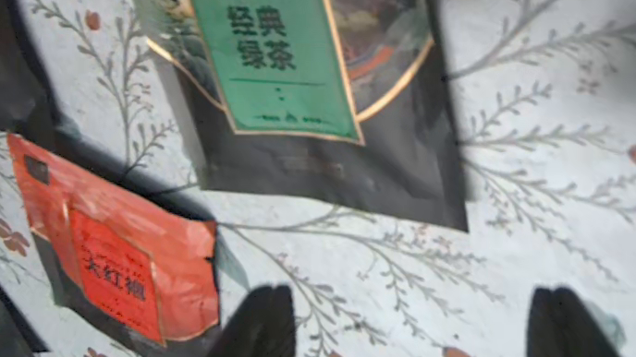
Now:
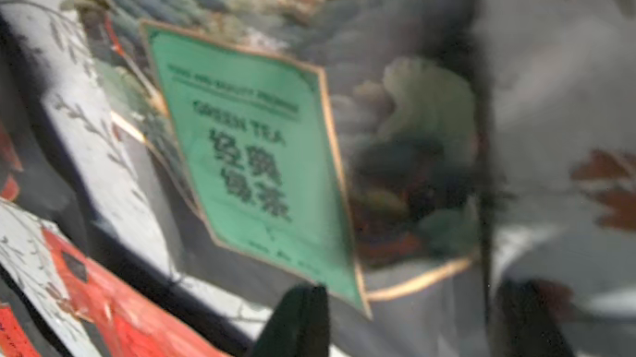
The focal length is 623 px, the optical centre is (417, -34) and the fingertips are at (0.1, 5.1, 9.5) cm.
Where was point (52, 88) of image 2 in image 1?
out of view
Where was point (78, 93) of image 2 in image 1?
out of view
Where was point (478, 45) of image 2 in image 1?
out of view
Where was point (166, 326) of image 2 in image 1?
[123, 205]
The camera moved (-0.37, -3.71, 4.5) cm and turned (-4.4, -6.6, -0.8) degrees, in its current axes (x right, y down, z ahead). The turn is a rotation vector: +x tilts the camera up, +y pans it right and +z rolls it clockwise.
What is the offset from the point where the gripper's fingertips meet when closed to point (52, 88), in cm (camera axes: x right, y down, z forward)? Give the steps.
In image 1: out of view, so can't triangulate
Depth by eye: about 15.2 cm
Right of the camera: about -8.9 cm
Down from the camera: about 2.8 cm
From the fingertips = (right, down, depth) - fingertips = (-8.9, 2.8, 15.2) - (0.1, 5.1, 9.5) = (-9.0, -2.3, 5.7) cm
Would the fingertips close on that exact spot? no
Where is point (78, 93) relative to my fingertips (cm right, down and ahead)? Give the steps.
In image 1: out of view, so can't triangulate
Depth by eye: about 14.6 cm
Right of the camera: about -7.9 cm
Down from the camera: about 2.8 cm
From the fingertips = (right, down, depth) - fingertips = (-7.9, 2.8, 14.6) - (0.1, 5.1, 9.5) = (-8.0, -2.3, 5.1) cm
Would the fingertips close on that exact spot? no
